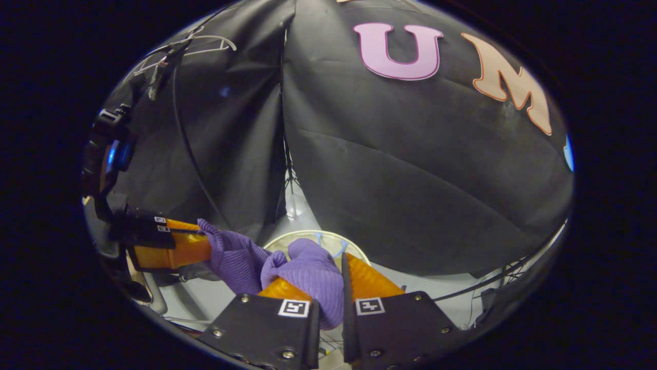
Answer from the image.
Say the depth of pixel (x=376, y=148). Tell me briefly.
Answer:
Its depth is about 16.9 in.
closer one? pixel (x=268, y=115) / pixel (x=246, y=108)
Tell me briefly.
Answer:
Pixel (x=246, y=108), by the look of it.
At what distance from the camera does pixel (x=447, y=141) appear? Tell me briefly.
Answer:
Approximately 12.5 in.
